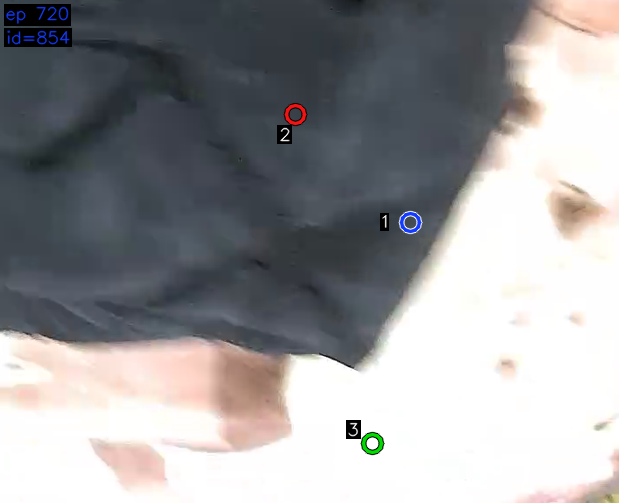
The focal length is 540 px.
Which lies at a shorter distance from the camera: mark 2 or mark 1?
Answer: Mark 2
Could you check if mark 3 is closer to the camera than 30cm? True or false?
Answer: False
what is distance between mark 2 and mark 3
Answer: 47.0cm
